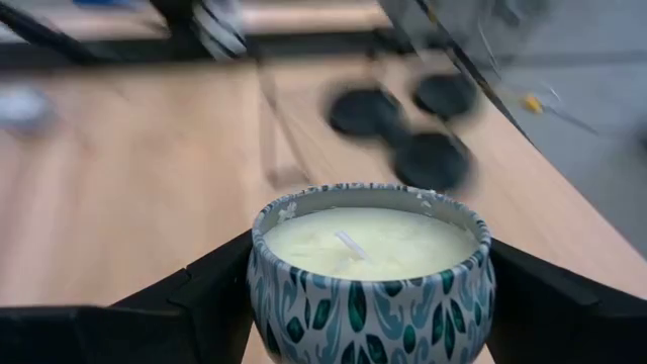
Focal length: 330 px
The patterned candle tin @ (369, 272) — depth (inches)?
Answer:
~3.3 in
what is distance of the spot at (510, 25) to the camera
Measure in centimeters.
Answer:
~250.5 cm
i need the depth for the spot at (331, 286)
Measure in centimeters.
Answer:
~6.5 cm
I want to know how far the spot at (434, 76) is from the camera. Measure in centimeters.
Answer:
~30.6 cm
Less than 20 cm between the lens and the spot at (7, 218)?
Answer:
No
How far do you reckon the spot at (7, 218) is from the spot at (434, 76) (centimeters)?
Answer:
~46.6 cm
